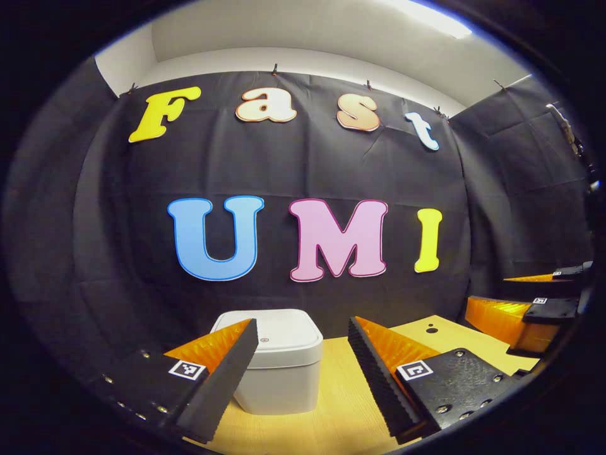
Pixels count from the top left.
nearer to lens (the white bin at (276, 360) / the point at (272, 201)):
white bin at (276, 360)
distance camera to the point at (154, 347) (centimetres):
56.1
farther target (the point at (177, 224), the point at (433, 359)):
point at (177, 224)
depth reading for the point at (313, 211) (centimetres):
69.1
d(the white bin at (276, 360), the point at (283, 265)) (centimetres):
42.2
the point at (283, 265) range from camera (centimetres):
67.3
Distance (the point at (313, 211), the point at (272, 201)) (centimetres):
14.6
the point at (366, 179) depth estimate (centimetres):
72.8
